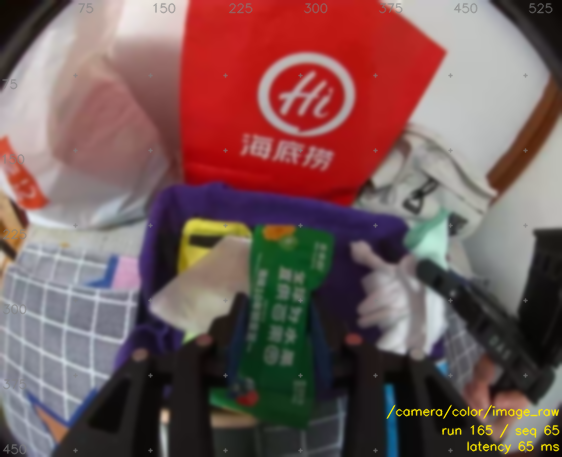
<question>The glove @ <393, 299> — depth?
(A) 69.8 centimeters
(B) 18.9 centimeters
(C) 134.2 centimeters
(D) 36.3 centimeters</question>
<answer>B</answer>
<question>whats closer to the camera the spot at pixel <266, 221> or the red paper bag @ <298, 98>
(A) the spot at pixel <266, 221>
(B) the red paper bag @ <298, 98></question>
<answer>B</answer>
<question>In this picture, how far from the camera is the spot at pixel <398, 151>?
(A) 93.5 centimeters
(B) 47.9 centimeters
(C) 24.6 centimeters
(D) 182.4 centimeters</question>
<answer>C</answer>
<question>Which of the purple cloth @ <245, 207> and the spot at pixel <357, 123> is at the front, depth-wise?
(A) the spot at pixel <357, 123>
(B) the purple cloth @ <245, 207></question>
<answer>A</answer>
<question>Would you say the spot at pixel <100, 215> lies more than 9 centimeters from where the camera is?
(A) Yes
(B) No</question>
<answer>A</answer>
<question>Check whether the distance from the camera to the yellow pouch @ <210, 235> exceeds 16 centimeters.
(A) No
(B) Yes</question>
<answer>B</answer>
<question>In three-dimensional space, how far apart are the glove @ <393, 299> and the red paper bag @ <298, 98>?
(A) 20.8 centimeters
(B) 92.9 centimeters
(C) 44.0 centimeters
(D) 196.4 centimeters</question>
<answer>A</answer>
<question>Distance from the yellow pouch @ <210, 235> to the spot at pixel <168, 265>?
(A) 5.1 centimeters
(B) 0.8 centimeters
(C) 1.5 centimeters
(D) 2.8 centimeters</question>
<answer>A</answer>
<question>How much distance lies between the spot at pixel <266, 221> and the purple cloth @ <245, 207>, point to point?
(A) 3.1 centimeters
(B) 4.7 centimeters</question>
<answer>A</answer>
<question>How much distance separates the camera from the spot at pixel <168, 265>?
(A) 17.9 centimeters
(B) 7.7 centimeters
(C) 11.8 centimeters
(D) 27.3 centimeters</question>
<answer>A</answer>
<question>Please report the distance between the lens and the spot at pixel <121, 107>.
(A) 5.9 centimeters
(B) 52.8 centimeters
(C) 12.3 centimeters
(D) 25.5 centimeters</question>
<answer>C</answer>
